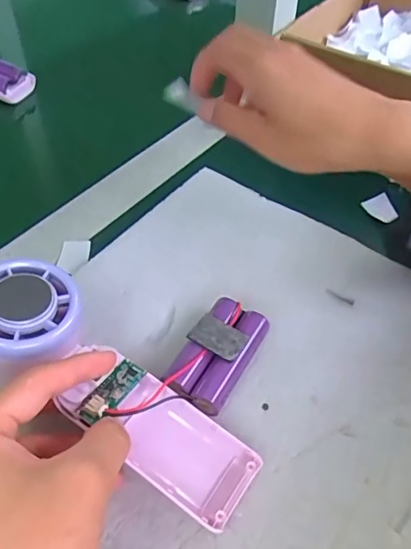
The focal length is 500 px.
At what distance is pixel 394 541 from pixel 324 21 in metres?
0.462

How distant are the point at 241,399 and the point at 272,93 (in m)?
0.176

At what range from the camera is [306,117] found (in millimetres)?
289

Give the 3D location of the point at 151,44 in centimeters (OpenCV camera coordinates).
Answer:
(-8.5, -35.8, 78.6)

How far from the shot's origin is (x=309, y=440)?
26.3cm

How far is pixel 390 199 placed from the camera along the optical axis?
0.383 meters

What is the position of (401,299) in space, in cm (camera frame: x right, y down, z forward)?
(12.7, 1.7, 31.9)

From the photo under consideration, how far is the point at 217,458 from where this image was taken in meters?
0.248

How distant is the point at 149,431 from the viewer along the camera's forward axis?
0.827 ft

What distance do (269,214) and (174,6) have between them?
48.3 cm

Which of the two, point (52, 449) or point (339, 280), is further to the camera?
point (339, 280)

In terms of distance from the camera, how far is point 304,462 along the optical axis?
255 millimetres

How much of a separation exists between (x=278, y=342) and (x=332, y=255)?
82mm

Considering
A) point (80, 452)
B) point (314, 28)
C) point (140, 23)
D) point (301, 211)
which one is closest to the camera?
point (80, 452)

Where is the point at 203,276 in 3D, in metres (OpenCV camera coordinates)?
(-0.001, 0.001, 0.333)

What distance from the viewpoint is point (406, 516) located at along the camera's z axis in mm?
236

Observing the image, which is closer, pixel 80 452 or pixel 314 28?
pixel 80 452

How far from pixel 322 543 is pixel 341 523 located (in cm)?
1.4

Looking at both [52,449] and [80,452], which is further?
[52,449]

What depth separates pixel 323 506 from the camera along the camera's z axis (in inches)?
9.48

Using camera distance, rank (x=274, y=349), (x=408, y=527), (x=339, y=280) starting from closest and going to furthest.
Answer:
(x=408, y=527)
(x=274, y=349)
(x=339, y=280)

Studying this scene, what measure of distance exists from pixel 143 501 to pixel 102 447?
57 millimetres

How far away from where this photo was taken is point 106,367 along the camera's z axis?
9.36 inches
